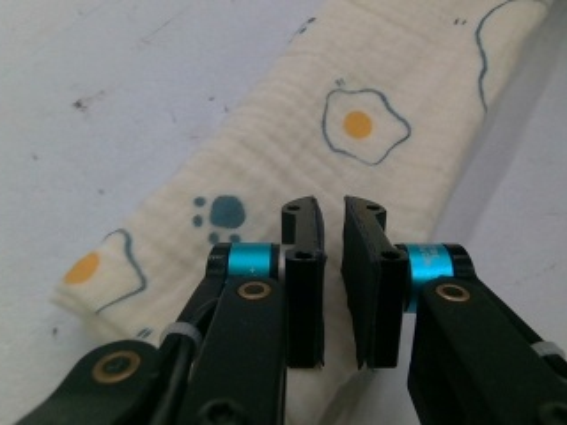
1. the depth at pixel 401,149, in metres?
0.123 metres
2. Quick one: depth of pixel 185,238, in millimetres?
100 millimetres
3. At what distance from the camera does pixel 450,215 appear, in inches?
4.7 inches
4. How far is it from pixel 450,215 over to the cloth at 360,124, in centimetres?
4.1 centimetres
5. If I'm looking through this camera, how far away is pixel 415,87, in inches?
5.4 inches
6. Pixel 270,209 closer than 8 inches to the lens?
Yes
